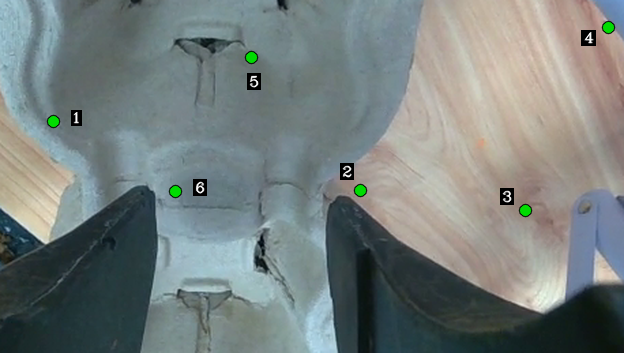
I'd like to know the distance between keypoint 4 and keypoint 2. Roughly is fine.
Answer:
approx. 12 centimeters
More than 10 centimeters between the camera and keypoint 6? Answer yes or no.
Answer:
yes
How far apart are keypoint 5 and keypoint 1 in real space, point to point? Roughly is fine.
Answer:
approx. 6 centimeters
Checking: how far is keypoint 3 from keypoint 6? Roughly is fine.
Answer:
approx. 19 centimeters
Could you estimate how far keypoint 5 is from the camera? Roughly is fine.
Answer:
approx. 18 centimeters
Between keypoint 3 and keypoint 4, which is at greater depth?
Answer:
keypoint 3
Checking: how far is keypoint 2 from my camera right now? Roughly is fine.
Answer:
approx. 28 centimeters
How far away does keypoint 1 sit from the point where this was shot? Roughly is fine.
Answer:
approx. 15 centimeters
